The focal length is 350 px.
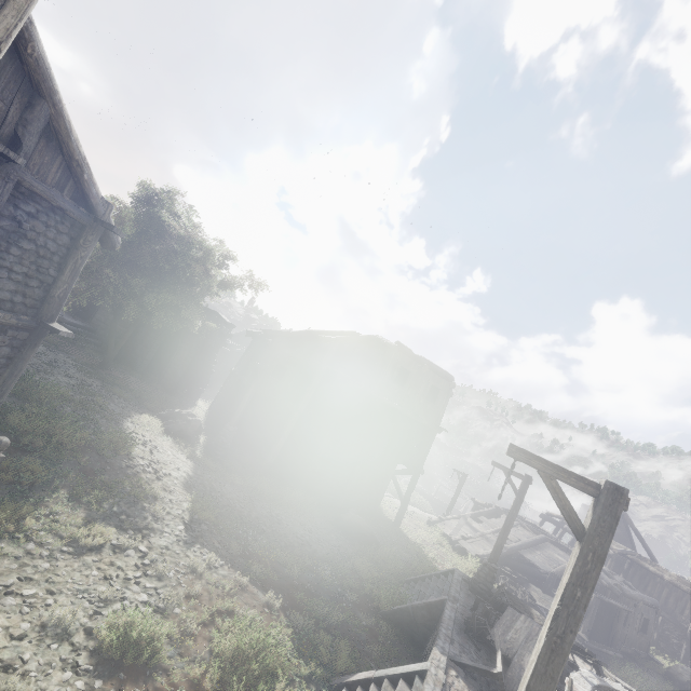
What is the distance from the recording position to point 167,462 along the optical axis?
525 inches

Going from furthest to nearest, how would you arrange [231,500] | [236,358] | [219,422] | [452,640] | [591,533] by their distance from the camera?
[236,358] > [219,422] > [231,500] > [452,640] > [591,533]

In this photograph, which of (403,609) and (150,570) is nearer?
(150,570)

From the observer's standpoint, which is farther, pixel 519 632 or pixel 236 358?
pixel 236 358

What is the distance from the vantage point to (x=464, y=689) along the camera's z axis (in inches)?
282

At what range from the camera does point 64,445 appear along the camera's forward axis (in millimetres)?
10258

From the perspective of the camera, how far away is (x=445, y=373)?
19.9 metres

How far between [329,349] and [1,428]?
13.2m

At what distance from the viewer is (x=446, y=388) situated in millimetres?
20016

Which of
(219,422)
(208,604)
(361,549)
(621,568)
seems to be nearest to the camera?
(208,604)

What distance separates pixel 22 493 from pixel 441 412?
17550 millimetres

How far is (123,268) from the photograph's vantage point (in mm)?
19312

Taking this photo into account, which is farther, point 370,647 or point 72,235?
point 370,647

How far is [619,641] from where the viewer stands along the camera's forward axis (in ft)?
62.0

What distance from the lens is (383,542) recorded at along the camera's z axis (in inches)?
645

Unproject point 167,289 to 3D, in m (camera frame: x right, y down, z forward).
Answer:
(-10.63, -3.33, 20.69)

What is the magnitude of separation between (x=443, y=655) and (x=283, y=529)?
7.55 m

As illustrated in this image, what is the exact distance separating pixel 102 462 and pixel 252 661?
7.50 m

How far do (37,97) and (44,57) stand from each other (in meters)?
0.70

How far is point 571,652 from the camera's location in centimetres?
1138

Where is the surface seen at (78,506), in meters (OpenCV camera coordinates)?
(-6.85, 4.14, 8.85)

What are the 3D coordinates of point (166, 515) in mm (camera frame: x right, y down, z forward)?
(-5435, 5172, 10508)

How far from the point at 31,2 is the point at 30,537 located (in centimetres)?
920
